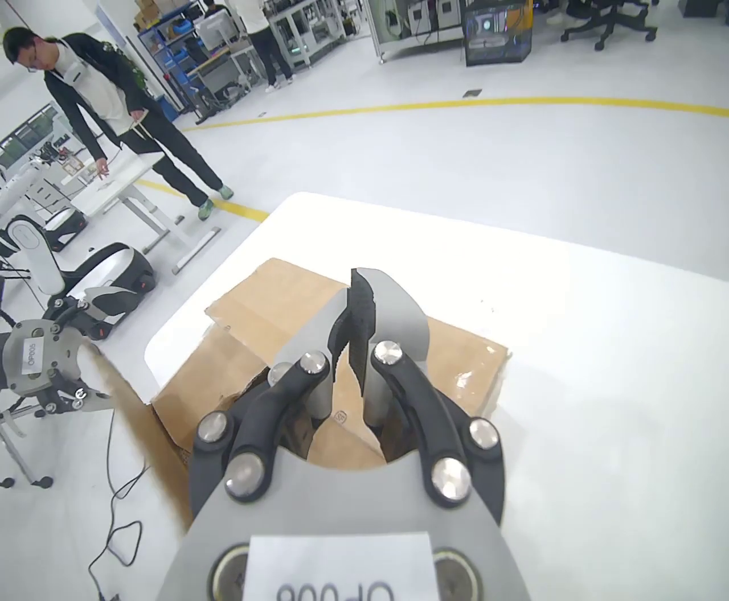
the spot at x=546, y=472 z-depth (millimeters): 271
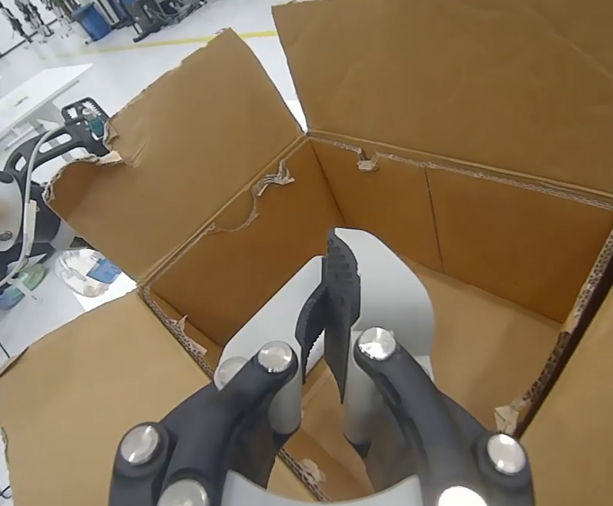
the spot at x=471, y=109 z-depth (millimeters): 240
